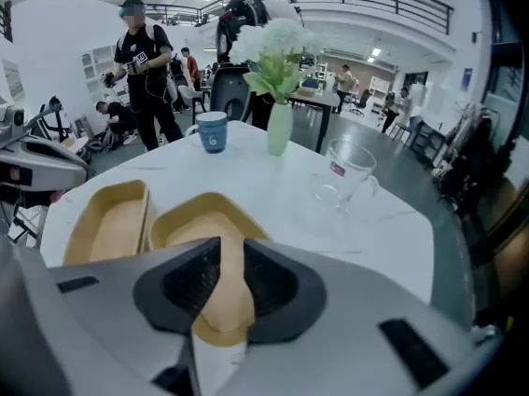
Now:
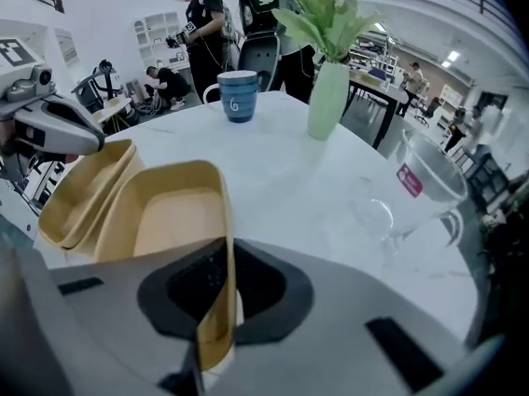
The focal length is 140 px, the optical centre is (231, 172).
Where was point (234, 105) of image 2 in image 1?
[213, 141]
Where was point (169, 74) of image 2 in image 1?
[119, 107]
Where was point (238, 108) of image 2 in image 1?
[216, 143]
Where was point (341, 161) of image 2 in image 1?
[296, 167]
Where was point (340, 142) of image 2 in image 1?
[291, 153]
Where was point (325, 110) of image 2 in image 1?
[279, 136]
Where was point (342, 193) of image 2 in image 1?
[303, 187]
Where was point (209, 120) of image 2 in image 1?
[191, 154]
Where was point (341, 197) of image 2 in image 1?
[303, 189]
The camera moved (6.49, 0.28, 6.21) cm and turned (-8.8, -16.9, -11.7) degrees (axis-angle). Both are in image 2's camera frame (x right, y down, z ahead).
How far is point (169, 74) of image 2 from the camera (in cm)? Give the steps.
In image 1: (119, 107)
Lens distortion: too large to triangulate
Depth by eye ≈ 205.1 cm
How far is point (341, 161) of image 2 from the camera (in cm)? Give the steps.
In image 1: (296, 167)
Lens distortion: too large to triangulate
Depth by eye ≈ 18.4 cm
